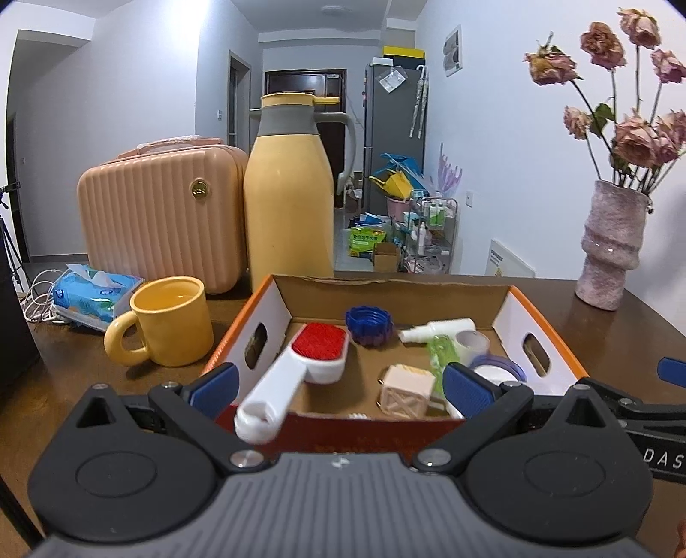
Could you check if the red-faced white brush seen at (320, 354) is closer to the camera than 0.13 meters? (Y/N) N
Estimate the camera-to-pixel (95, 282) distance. about 0.364 meters
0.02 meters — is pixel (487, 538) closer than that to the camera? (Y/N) N
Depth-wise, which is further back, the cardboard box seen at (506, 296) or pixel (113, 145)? pixel (113, 145)
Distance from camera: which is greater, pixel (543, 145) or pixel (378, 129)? pixel (378, 129)
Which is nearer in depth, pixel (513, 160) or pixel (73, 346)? pixel (73, 346)
